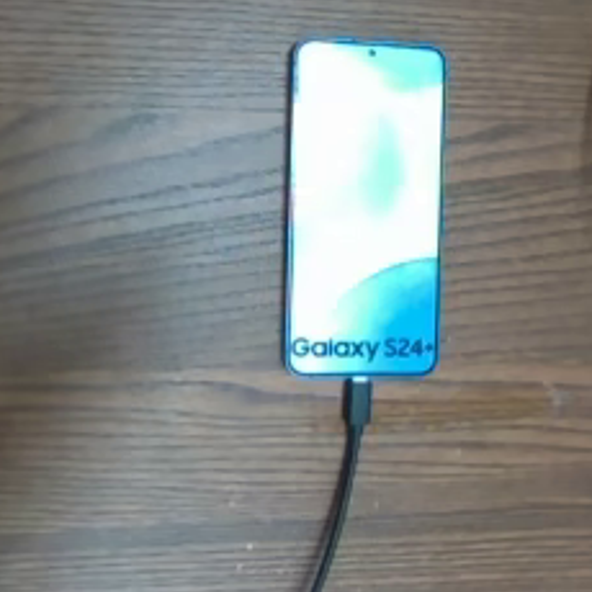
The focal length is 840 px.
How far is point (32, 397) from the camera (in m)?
0.378
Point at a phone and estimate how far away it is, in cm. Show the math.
Pixel: (371, 83)
Endpoints: (361, 373), (368, 41)
Size in pixels = sqrt((368 - 361)^2 + (373 - 41)^2) = 332 px
Real size: about 15.7 cm
Distance = focal length * real size / size in pixels = 840 * 15.7 / 332 = 39.7 cm
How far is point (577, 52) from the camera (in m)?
0.422
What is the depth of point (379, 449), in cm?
40.7
